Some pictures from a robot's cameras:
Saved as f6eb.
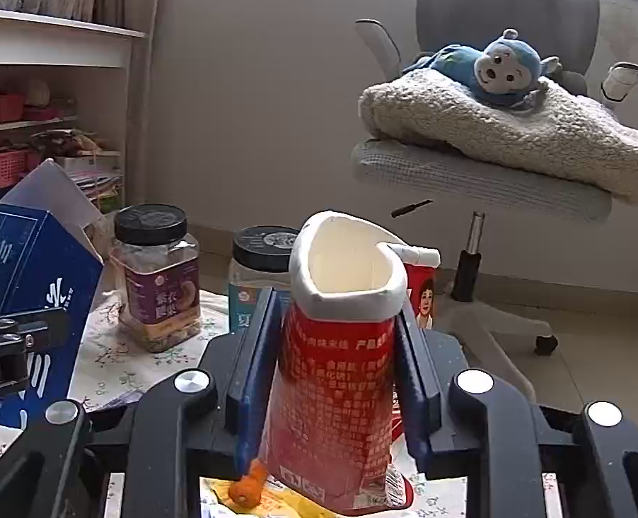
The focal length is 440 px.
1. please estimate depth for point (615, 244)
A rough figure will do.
1199 millimeters
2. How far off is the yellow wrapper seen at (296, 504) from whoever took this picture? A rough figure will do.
334 millimeters
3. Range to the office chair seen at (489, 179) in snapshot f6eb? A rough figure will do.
642 millimeters
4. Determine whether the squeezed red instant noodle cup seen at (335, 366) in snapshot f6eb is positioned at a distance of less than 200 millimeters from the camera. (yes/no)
yes
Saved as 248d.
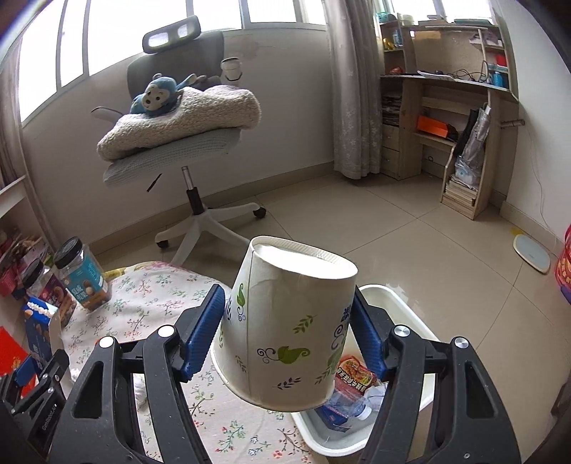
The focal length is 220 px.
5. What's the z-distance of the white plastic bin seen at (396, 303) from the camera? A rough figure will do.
311 millimeters
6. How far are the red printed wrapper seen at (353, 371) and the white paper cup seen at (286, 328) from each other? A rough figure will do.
437 millimeters
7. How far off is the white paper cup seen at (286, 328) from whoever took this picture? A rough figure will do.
83 millimeters
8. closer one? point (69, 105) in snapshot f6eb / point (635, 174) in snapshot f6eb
point (635, 174) in snapshot f6eb
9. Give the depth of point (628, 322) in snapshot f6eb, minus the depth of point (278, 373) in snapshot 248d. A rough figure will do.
1103 millimeters
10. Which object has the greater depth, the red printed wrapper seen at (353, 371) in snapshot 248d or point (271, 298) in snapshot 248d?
the red printed wrapper seen at (353, 371) in snapshot 248d
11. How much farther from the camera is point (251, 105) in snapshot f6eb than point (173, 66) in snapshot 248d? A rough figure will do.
591 millimeters
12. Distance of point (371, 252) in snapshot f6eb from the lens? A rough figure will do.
112 millimeters
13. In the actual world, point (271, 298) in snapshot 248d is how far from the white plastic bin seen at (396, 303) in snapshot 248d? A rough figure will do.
305 millimeters
